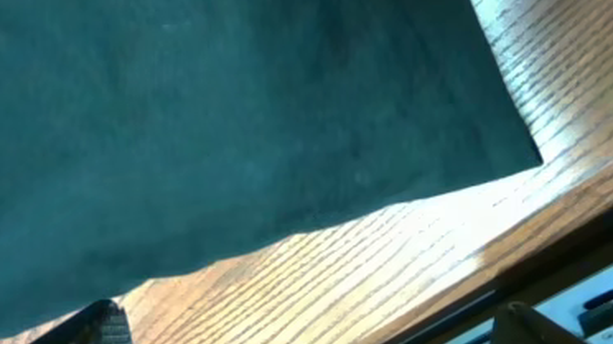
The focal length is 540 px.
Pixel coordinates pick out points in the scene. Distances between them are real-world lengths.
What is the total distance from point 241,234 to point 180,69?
84mm

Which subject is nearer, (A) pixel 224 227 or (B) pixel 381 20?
(B) pixel 381 20

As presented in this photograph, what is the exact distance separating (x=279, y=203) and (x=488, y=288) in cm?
10.2

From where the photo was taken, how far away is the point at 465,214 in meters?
0.24

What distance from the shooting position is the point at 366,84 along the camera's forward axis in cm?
19.9

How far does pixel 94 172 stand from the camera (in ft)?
0.77

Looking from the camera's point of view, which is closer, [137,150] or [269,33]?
[269,33]

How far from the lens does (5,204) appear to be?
25.2 cm

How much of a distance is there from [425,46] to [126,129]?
12.4cm

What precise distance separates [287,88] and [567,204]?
0.12 meters

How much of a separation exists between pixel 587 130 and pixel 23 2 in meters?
0.22

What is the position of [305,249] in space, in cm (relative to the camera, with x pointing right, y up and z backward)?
(0.0, -3.6, -25.8)

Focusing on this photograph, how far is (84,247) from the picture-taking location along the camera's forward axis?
264mm

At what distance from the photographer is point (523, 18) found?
0.18 metres

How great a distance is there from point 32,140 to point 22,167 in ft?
0.06

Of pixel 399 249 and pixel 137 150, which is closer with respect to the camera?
pixel 137 150

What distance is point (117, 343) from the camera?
9.5 cm

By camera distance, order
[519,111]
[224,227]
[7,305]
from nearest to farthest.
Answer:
[519,111] < [224,227] < [7,305]

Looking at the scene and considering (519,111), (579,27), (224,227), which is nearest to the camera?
(579,27)

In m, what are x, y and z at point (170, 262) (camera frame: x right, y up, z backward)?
(-0.066, -0.044, -0.265)

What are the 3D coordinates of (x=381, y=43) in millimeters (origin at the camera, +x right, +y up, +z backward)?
(27, 46, -188)

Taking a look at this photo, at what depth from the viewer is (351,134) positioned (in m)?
0.21

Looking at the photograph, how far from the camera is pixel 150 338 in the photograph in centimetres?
31.2
